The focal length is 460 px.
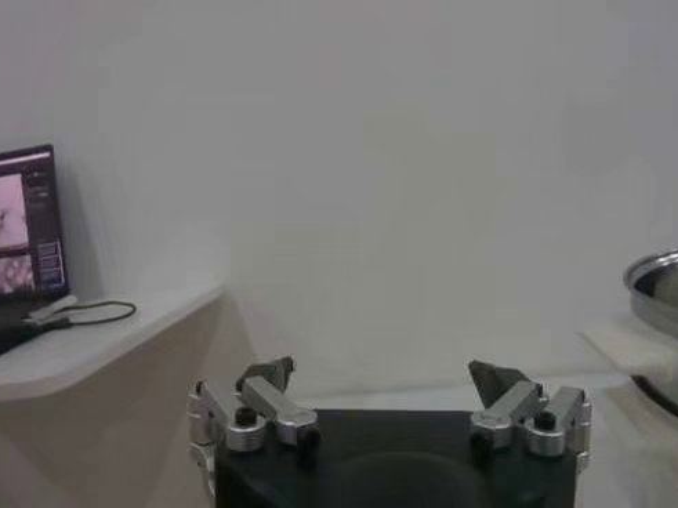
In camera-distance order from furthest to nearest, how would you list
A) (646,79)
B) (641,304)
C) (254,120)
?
(254,120) > (646,79) > (641,304)

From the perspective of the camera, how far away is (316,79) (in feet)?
2.189

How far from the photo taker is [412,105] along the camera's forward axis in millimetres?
644

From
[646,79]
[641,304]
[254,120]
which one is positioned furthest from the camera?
[254,120]

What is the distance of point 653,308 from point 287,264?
0.516 meters

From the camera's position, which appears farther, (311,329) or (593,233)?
(311,329)

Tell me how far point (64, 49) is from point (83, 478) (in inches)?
29.97

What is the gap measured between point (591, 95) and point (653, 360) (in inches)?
17.49

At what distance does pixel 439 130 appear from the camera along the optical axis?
0.642 metres

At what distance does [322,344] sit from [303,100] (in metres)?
0.377

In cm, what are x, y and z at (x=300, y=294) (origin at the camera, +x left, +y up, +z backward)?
(6.0, -6.5, -72.4)

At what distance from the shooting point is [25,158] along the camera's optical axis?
0.757 meters

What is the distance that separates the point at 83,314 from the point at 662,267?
0.705 m

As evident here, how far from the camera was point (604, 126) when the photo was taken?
1.943ft

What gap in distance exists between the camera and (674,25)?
1.811ft

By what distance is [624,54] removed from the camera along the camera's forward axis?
22.49 inches

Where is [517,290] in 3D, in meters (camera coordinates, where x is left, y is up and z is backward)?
(-0.263, -0.054, -0.655)

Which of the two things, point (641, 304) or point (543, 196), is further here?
point (543, 196)

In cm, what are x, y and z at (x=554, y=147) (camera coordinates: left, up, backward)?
(-29.9, 14.8, -61.1)

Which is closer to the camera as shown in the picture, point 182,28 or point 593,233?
point 593,233

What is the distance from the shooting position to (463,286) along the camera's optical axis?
67.1cm

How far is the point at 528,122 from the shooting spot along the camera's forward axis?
61.3 cm

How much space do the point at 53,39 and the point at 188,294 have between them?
46.7cm
